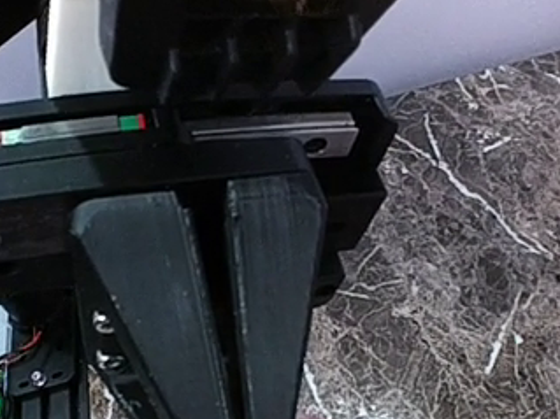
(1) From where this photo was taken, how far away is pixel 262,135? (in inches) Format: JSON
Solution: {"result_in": 5.1}
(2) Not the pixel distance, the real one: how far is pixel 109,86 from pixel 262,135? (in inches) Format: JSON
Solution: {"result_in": 1.5}
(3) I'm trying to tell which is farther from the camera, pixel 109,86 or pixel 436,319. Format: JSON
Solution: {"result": "pixel 436,319"}
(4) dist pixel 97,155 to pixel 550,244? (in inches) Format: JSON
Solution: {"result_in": 19.1}
